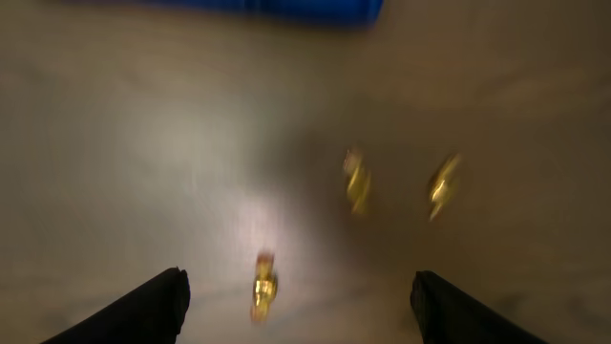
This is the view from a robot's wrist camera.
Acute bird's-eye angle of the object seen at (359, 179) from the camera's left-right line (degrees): 85
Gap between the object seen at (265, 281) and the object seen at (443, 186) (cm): 15.1
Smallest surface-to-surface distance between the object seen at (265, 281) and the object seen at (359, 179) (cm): 8.3
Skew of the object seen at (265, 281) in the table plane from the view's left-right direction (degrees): 85
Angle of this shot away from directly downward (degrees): 6
